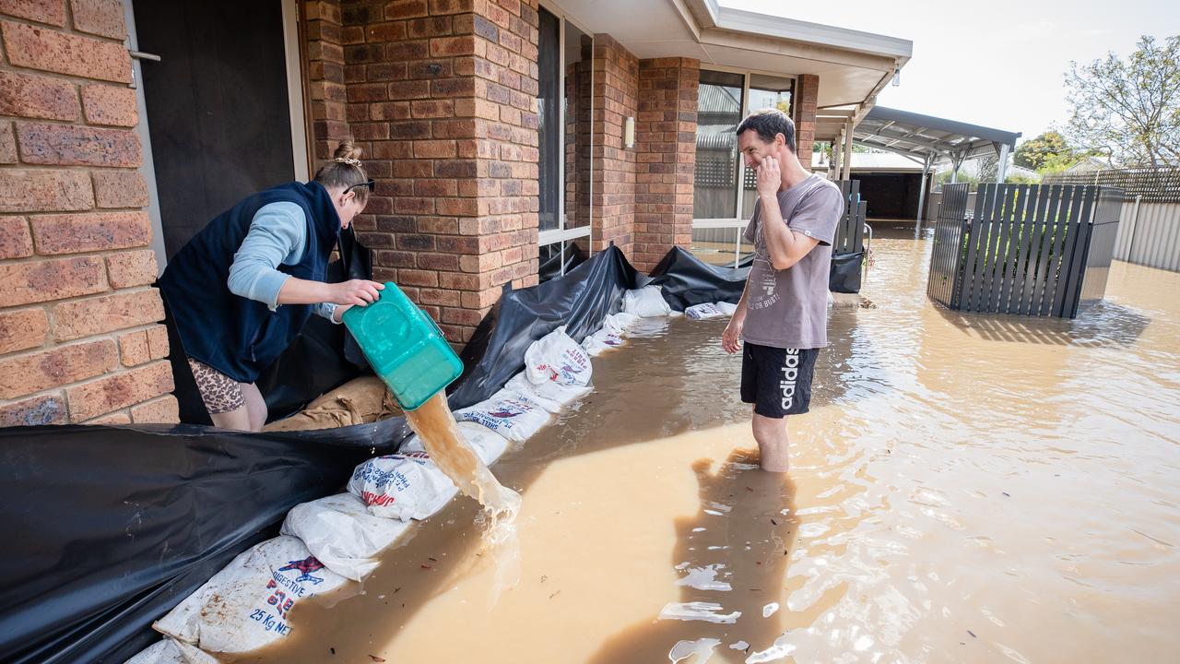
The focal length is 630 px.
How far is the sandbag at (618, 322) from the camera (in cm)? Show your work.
Edge pixels: (604, 319), (639, 319)
True size: about 34.9 cm
Apparent size = 639 - 604 = 35 px
Distance = focal length * true size / apparent size = 630 * 34.9 / 35 = 628.2 cm
